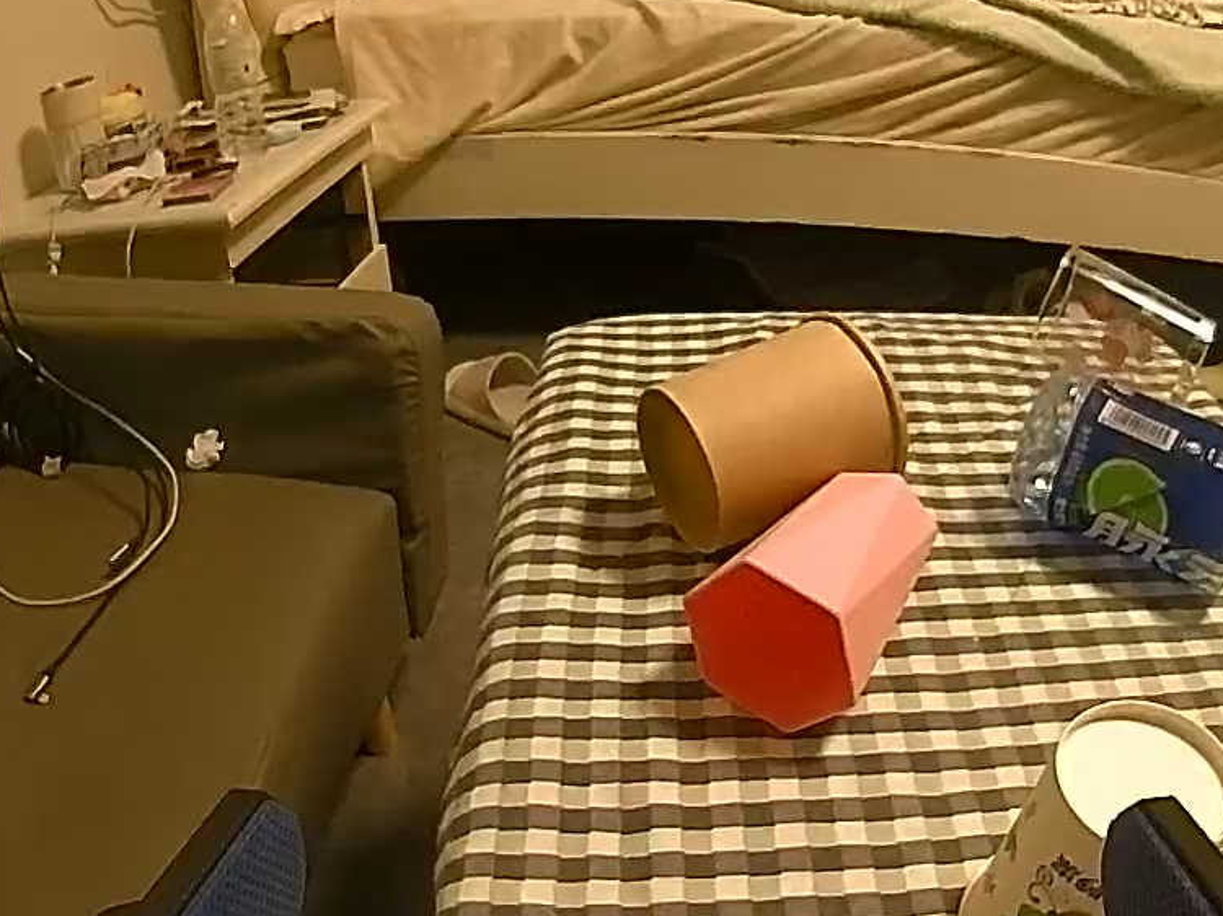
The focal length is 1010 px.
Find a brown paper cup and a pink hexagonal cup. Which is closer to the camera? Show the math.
Brown paper cup: pixel (750, 431), depth ~ 39.1 cm
Pink hexagonal cup: pixel (796, 623), depth ~ 32.6 cm
Depths: 32.6 < 39.1
Closer to the camera: pink hexagonal cup
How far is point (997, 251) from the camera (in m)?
1.66
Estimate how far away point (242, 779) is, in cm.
58.3
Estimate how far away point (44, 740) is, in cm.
58.2
